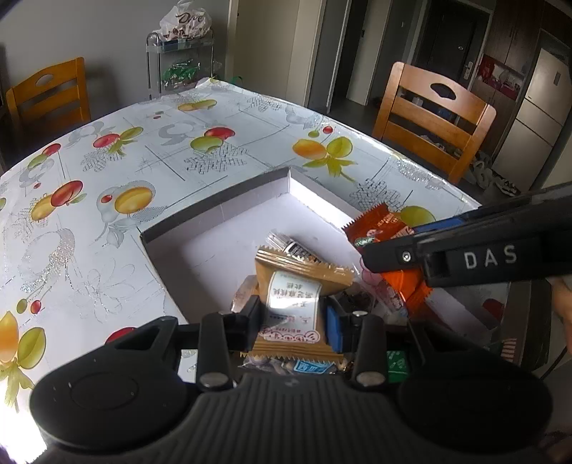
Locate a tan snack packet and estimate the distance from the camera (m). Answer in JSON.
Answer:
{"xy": [290, 303], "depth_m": 0.139}

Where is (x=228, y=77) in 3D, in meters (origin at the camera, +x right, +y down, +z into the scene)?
(-0.406, -1.064, 1.490)

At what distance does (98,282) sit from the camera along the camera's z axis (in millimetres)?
216

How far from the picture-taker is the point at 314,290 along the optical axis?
0.139m

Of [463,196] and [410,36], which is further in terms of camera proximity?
[410,36]

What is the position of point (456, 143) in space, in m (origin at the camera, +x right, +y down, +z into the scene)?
(0.615, -0.353, 0.794)

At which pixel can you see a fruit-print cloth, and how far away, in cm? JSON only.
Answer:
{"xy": [125, 172], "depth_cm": 33.8}

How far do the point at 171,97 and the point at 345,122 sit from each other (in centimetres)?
224.5

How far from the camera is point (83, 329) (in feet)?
0.592

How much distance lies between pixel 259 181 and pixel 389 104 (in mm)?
849

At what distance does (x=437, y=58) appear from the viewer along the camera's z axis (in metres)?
2.730

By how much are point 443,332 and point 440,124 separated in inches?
39.51

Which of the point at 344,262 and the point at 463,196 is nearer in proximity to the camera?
the point at 344,262

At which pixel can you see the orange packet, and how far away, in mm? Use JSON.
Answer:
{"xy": [379, 225], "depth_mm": 177}

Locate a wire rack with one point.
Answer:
[180,60]

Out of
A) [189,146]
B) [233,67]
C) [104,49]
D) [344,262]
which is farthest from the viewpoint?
[233,67]

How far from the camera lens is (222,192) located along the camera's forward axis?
0.273 metres

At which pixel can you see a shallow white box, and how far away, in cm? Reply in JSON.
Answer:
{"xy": [229, 214], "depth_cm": 28.9}

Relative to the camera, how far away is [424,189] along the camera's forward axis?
36.7cm

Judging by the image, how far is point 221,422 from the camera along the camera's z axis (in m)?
0.044

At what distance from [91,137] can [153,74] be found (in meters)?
0.992

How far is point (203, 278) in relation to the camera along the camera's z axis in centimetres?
23.6
